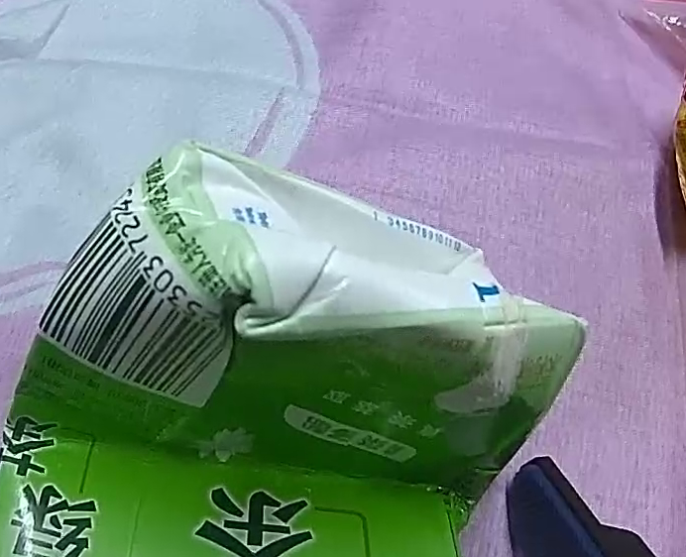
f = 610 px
the spot at column 93, row 212 depth (from camera)	14 centimetres
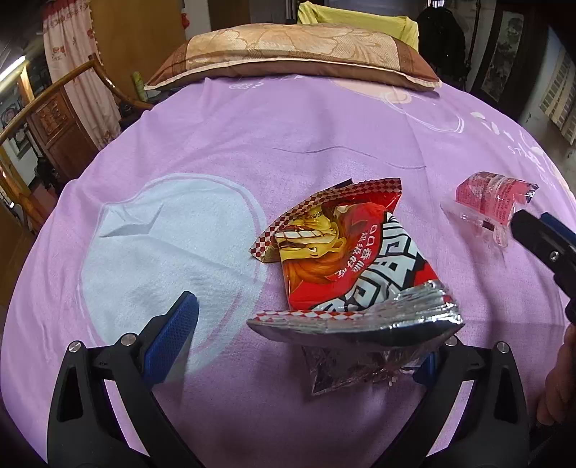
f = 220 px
the spot at column 389, row 377 depth (from camera)	9 centimetres
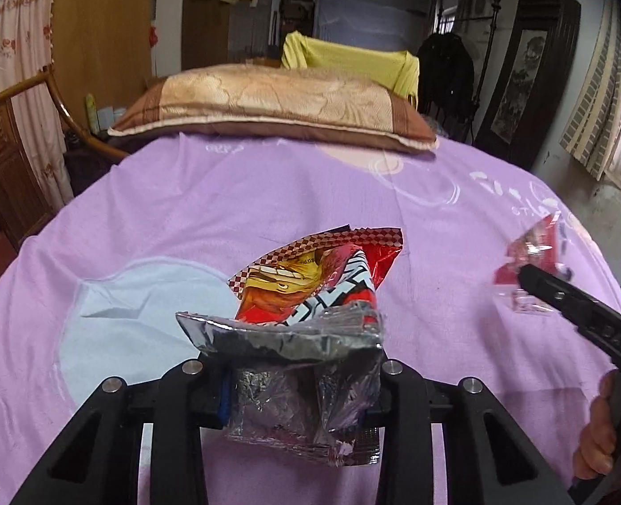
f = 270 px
the spot at column 188, row 112 depth (from camera)	37 centimetres
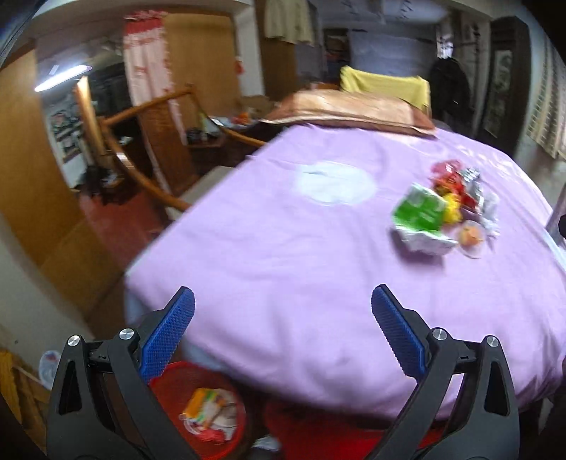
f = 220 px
the spot at column 451, row 219 depth (from camera)	26 centimetres
